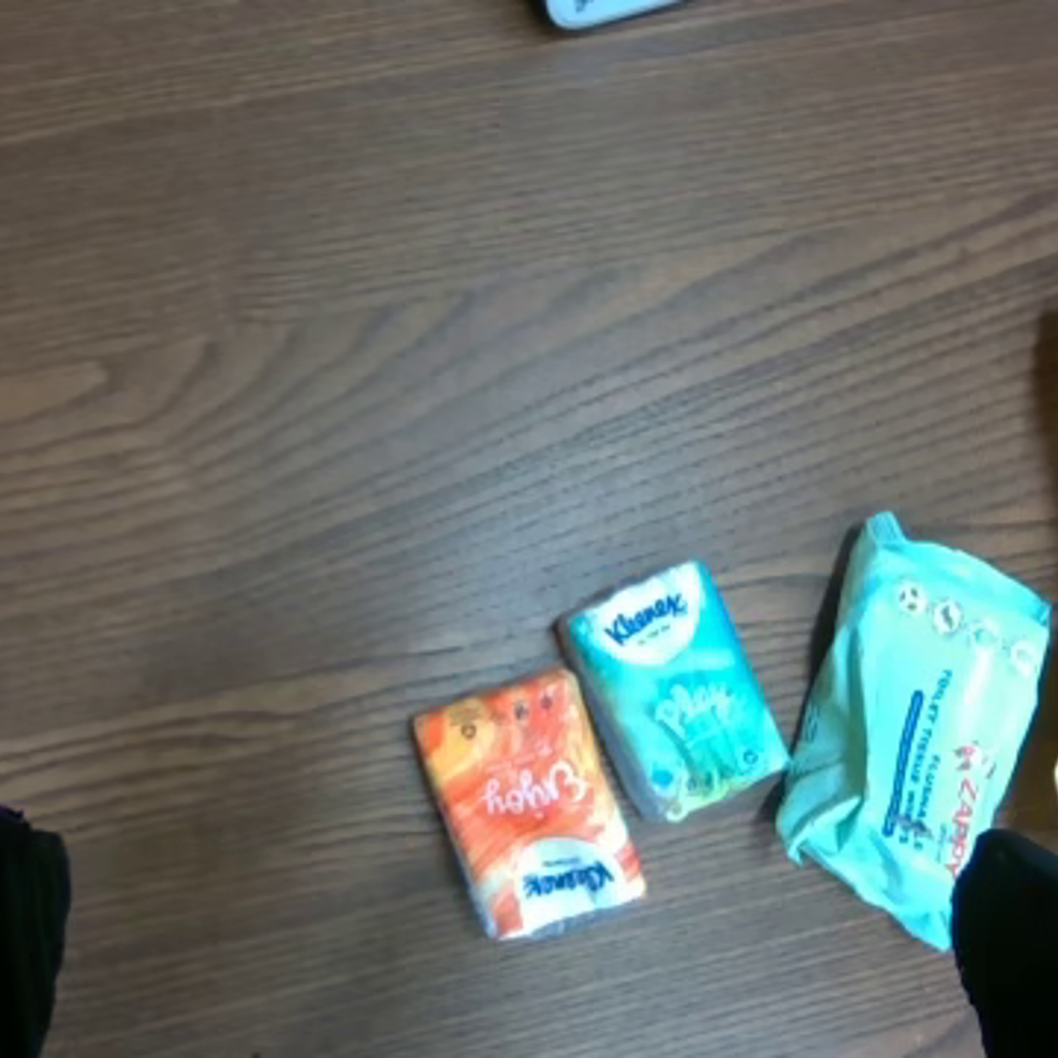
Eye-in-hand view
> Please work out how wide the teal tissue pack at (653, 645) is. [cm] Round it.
5
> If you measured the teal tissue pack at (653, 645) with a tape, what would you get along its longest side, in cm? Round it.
7
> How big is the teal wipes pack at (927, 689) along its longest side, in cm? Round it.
12
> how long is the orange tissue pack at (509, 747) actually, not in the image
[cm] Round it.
7
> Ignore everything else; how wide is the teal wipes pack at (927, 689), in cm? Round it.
7
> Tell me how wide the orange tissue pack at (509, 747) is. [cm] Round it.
5
